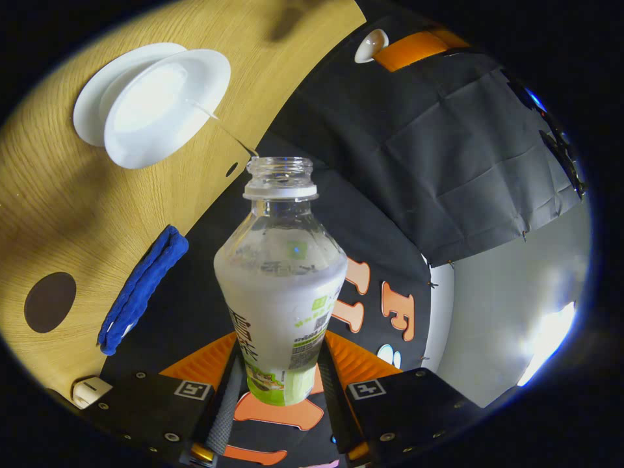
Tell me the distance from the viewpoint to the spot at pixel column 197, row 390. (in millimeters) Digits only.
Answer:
53
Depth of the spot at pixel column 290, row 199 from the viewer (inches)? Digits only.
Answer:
3.3
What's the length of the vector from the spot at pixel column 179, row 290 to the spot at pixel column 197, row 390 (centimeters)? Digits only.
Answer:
58.4
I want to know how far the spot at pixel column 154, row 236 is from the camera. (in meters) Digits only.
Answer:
0.360
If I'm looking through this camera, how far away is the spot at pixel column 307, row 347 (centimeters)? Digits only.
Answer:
9.3
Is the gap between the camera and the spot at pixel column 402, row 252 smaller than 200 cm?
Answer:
yes
